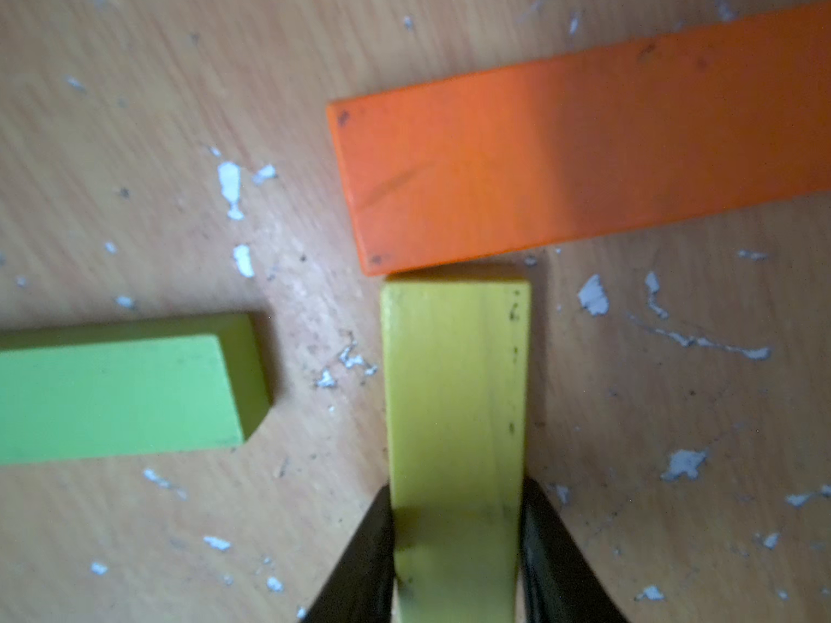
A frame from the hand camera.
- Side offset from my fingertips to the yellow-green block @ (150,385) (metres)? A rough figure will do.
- left: 0.06 m
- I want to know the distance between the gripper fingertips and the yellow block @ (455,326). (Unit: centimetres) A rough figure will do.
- 5 cm
